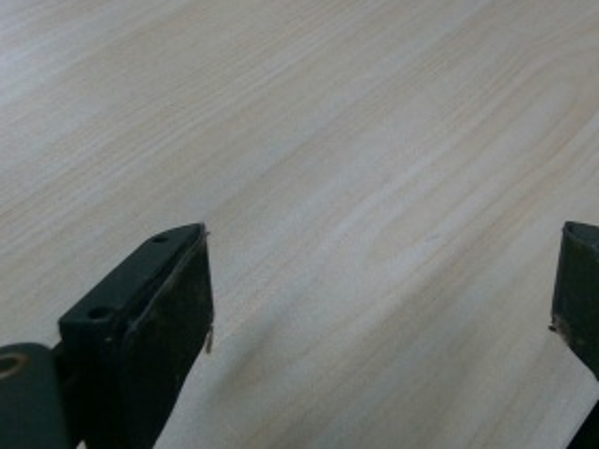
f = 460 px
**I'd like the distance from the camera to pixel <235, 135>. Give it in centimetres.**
~15.3 cm

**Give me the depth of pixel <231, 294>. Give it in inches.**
~5.0 in

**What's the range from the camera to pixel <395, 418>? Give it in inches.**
~4.4 in

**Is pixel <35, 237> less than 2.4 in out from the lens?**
No

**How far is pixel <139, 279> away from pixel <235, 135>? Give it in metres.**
~0.087 m

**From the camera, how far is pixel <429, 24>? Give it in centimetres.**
~17.5 cm

